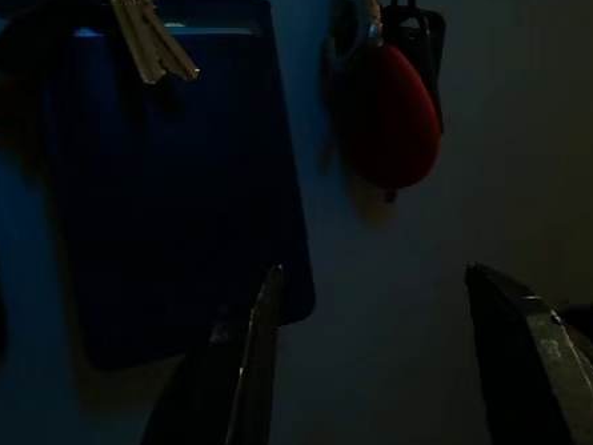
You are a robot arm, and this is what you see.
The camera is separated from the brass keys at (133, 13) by 137mm.
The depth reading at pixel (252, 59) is 163mm.
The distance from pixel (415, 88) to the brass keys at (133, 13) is 91mm.
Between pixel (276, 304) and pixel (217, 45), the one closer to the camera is pixel (276, 304).
